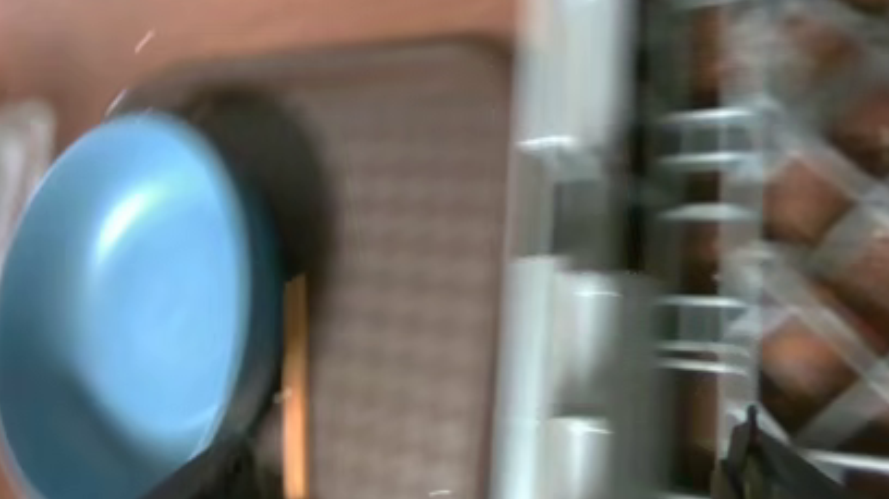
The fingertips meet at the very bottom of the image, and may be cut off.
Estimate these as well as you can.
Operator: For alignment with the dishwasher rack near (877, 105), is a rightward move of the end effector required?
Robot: Yes
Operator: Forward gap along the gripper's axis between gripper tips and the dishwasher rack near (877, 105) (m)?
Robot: 0.159 m
